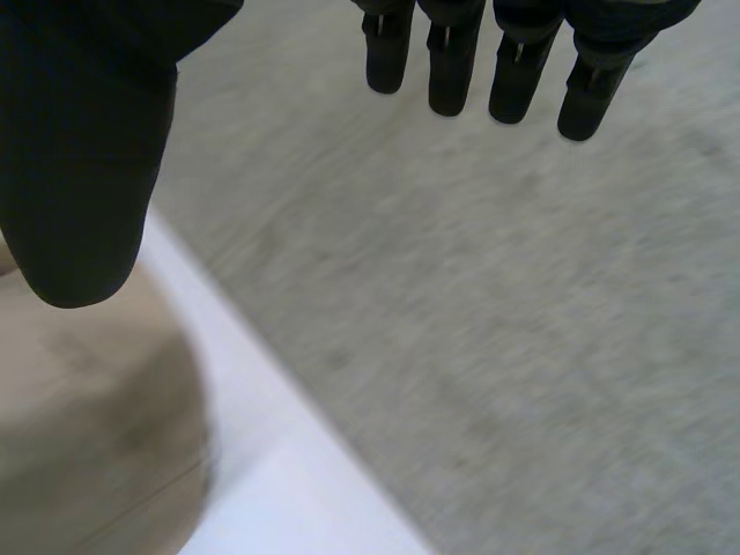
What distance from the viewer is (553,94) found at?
53.7 centimetres

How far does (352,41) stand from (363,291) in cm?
32.5

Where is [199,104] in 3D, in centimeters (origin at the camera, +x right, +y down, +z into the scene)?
(-23.2, -23.6, 63.3)

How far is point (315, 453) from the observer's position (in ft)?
1.75

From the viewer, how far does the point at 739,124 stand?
1.623 feet

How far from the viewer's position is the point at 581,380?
54.3cm

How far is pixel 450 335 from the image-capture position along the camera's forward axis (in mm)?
574

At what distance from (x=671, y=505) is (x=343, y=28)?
2.325 feet

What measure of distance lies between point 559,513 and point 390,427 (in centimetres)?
23.1

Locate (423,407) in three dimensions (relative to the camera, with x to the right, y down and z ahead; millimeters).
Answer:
(74, 172, 586)

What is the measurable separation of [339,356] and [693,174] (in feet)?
1.54

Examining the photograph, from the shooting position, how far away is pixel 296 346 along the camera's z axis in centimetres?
61.6

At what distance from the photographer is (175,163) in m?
0.64

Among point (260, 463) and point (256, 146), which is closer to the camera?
point (260, 463)

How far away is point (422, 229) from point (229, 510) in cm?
37.1

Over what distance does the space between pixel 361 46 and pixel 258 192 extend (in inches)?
9.14

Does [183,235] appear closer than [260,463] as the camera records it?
No

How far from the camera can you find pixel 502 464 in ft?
1.87

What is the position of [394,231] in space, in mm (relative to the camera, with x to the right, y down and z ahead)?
(37, -53, 583)

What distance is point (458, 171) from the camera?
56.3 centimetres
